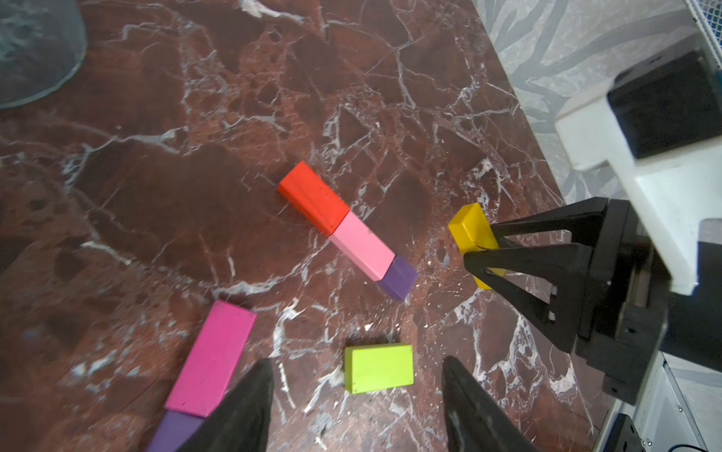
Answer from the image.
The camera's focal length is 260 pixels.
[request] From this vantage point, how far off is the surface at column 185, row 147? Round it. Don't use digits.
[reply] Twenty centimetres.
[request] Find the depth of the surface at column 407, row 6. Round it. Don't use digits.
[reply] Thirty-nine centimetres.
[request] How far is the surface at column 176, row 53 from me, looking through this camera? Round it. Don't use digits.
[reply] Twenty-one centimetres.
